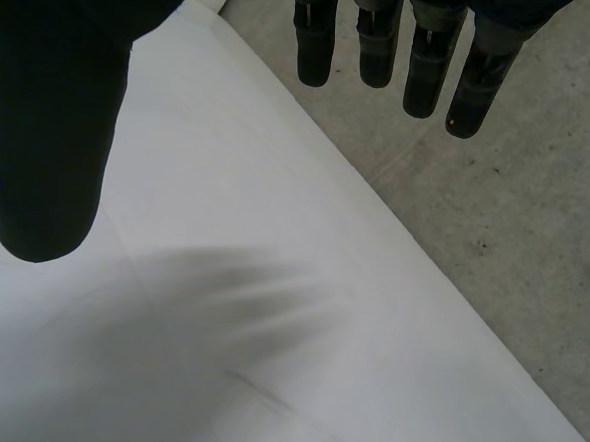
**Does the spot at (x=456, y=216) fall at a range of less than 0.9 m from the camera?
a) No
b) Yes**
b

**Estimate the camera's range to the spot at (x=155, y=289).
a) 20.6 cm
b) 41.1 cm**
a

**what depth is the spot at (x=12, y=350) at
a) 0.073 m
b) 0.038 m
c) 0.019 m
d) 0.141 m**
d

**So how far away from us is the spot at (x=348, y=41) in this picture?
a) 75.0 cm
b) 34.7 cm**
a

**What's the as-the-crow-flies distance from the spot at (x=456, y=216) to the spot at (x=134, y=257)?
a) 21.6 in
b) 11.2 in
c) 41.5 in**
a

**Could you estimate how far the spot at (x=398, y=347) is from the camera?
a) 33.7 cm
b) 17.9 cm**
a

